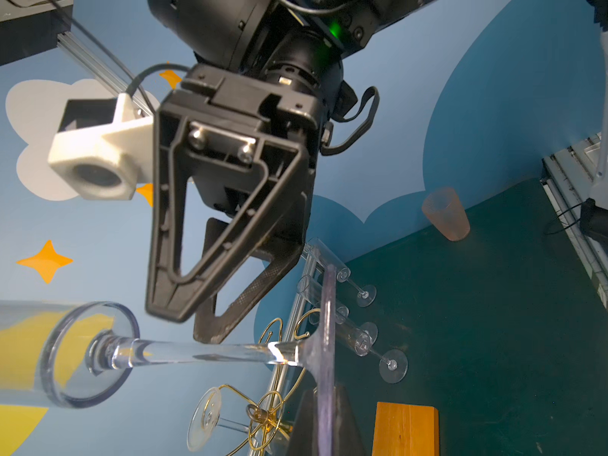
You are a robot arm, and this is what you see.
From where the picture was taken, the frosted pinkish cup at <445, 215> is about 57.9 cm away.
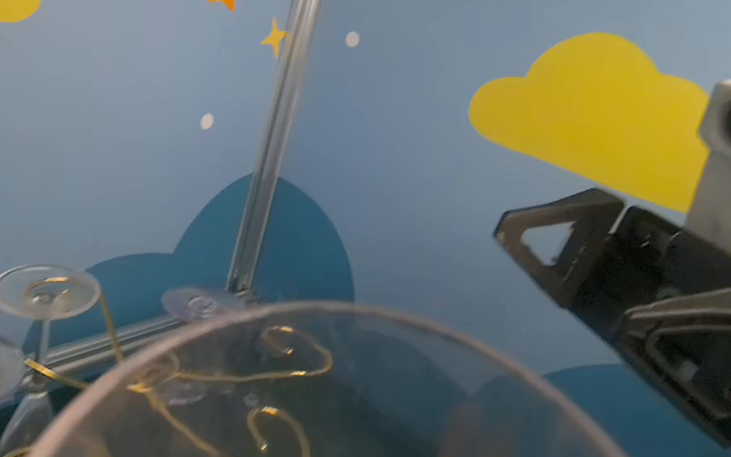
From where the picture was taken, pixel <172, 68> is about 71.5 cm away.
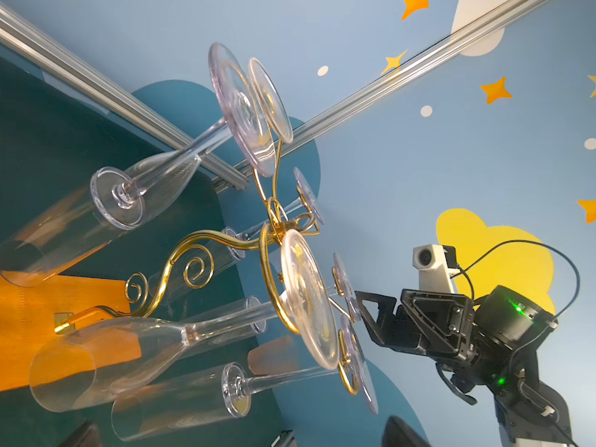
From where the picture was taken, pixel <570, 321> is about 69.2 cm away.
